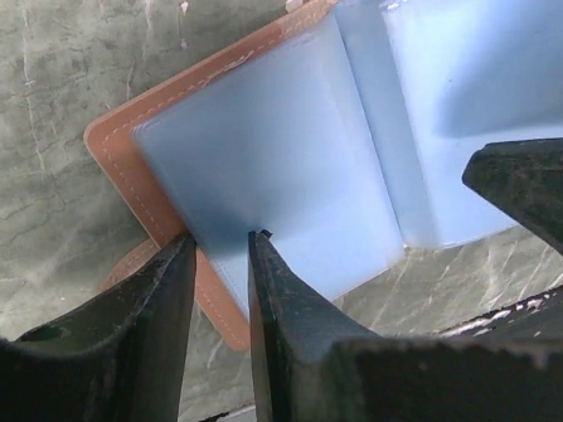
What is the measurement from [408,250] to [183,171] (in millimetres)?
108

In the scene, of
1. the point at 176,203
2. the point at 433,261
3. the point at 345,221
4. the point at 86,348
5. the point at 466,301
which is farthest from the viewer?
the point at 466,301

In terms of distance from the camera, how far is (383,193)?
0.17 metres

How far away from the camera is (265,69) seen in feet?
0.42

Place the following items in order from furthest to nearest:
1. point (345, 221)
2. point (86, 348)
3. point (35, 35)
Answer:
point (345, 221)
point (35, 35)
point (86, 348)

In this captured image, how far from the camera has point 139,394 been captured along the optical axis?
0.07 metres

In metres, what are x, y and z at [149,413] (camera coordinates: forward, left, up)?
(0.078, 0.021, -0.032)

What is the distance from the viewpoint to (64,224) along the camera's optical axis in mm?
134

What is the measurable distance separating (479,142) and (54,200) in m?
0.13

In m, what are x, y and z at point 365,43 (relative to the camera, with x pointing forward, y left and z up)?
(0.132, -0.022, 0.045)

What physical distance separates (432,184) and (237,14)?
81 mm

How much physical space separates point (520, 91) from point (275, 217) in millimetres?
80

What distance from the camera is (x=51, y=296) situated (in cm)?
14.4

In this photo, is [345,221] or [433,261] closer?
[345,221]

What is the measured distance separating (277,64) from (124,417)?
0.09 meters

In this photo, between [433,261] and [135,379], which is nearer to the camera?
[135,379]

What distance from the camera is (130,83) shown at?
12.2 cm

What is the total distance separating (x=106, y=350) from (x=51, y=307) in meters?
0.10

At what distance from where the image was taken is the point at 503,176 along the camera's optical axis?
12.8 centimetres

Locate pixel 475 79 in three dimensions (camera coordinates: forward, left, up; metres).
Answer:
(0.140, -0.054, 0.037)

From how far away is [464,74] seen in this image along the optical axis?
138 mm

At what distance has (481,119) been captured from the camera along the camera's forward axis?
0.488 ft

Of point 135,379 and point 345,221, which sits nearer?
point 135,379
